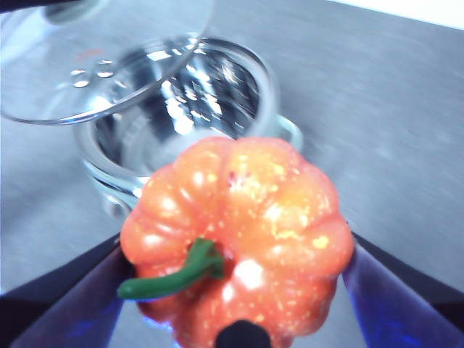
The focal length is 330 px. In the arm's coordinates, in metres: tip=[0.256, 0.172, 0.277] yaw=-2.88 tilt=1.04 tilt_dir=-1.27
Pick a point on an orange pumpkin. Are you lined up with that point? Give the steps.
Orange pumpkin: at (247, 218)
Going straight down, the gripper lands at: (237, 236)
Gap right in the image ≈ 0.006 m
Gap up in the image ≈ -0.018 m (measured parallel to the ground, though from here the point appears above the landing spot)
Image right, in the arm's axes = (cos(yaw), sin(yaw)) = (cos(-2.88), sin(-2.88)) = (-0.966, -0.259)
Image up, in the arm's axes = (-sin(yaw), cos(yaw)) = (0.259, -0.966)
Move = gap right · image right + gap up · image up = 0.006 · (-0.966, -0.259) + (-0.018) · (0.259, -0.966) = (-0.010, 0.016) m
Target = tip + move = (0.256, 0.172) + (-0.010, 0.016) = (0.246, 0.188) m
Length of the move = √((-0.010)² + 0.016²) = 0.019 m
Lined up (within 0.02 m)? 0.019 < 0.02, so yes
